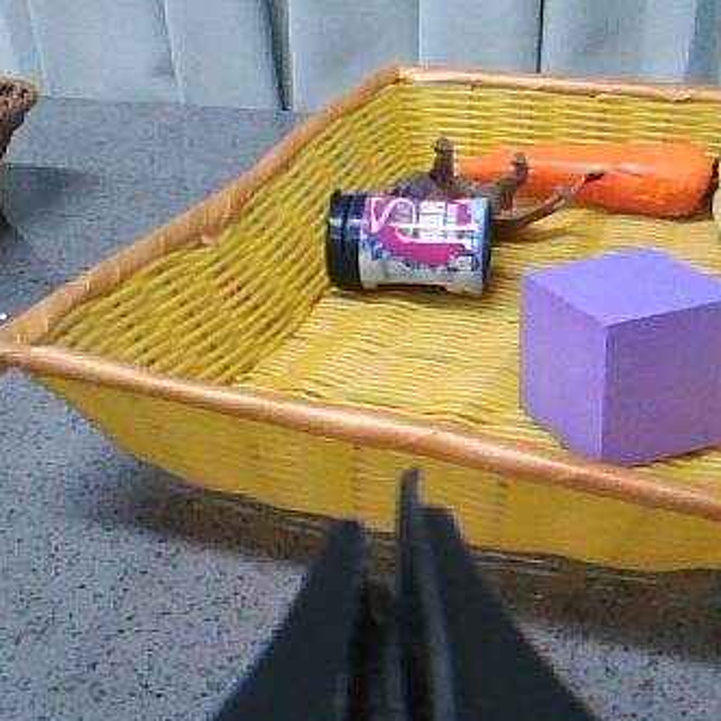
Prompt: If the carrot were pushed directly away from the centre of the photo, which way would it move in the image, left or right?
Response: Right

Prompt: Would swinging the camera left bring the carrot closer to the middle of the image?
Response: No

